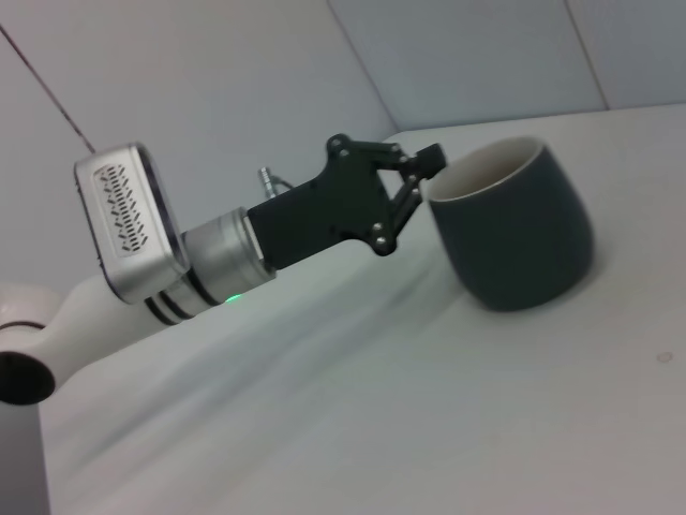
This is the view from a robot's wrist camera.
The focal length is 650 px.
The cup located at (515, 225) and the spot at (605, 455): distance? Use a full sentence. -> The cup located at (515, 225) and the spot at (605, 455) are 5.6 inches apart.
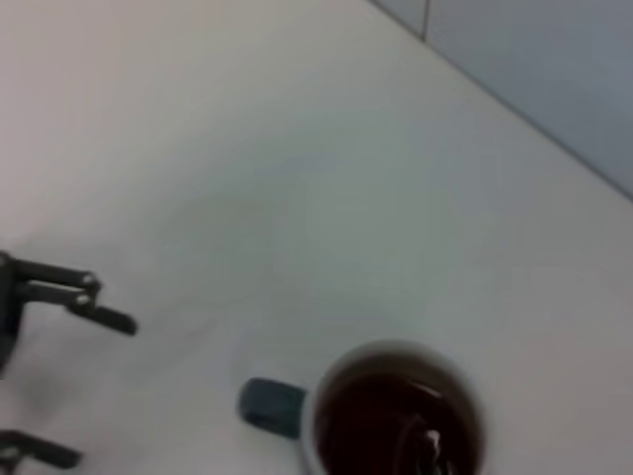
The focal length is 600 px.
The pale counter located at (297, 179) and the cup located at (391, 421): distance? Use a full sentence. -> The pale counter located at (297, 179) and the cup located at (391, 421) are 7.2 inches apart.
